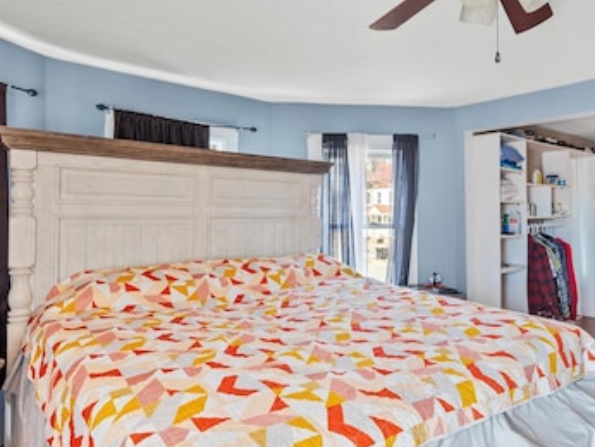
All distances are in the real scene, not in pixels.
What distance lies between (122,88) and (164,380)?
2.45 metres

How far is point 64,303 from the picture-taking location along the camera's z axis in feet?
7.76

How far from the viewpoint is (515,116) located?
12.4ft

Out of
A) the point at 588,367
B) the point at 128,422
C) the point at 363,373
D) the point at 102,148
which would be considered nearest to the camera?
the point at 128,422

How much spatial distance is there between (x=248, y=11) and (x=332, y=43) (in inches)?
23.5

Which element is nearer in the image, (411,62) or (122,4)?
(122,4)

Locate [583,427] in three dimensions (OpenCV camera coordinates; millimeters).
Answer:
(1040, 735, 1607)

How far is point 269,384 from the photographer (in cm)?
137

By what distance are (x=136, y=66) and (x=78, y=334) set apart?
190cm

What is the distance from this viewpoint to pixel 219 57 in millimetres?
2925

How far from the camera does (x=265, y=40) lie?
2619 mm

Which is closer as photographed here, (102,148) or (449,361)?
(449,361)

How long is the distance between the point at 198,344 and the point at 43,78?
2.12 m

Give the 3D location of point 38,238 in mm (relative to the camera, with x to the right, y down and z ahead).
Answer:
(-1319, 69, 2553)

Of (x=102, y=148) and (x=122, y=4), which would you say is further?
(x=102, y=148)

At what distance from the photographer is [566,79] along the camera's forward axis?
3.23m

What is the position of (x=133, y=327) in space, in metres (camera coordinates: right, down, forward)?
(-0.69, 0.44, 2.09)

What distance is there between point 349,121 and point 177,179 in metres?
1.82

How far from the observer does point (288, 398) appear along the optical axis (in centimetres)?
127

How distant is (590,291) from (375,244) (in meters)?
2.64

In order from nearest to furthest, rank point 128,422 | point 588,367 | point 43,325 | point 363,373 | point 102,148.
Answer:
point 128,422 → point 363,373 → point 588,367 → point 43,325 → point 102,148

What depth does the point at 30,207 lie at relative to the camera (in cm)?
252

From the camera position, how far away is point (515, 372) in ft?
5.04
